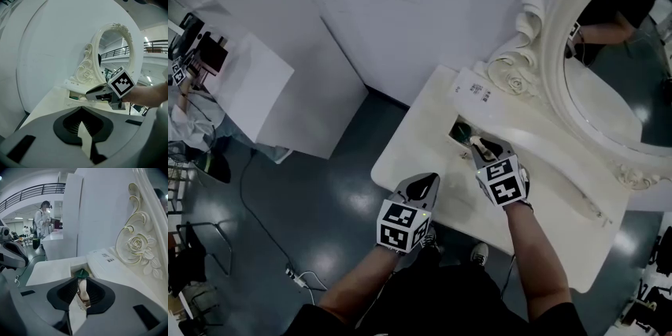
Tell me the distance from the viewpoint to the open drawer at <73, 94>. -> Roughly 28.8 cm
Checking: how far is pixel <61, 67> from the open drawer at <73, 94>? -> Roughly 24.5 cm
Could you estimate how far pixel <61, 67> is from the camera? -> Roughly 37.0 cm
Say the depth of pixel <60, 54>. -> Roughly 33.5 cm
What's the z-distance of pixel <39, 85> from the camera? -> Roughly 38.0 cm
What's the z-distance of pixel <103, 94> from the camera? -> Roughly 16.9 cm
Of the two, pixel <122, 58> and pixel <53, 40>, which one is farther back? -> Pixel <122, 58>
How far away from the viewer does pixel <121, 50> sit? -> Roughly 331.7 cm
